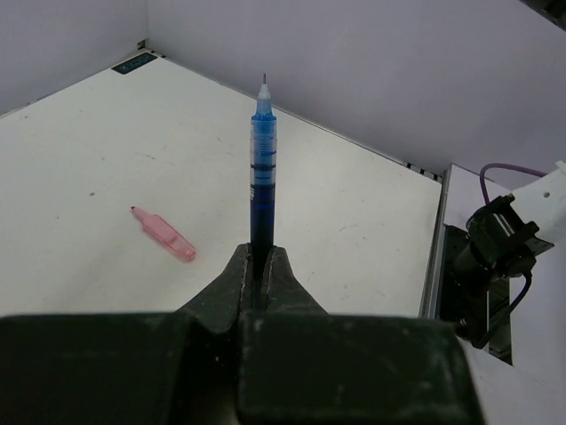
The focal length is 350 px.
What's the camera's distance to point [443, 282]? Around 0.513 m
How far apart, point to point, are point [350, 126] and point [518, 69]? Around 0.308 m
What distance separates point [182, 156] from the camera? Around 0.578 m
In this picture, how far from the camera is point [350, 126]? Around 0.763 m
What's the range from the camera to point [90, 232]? Around 0.447 m
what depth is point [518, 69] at Around 0.587 m
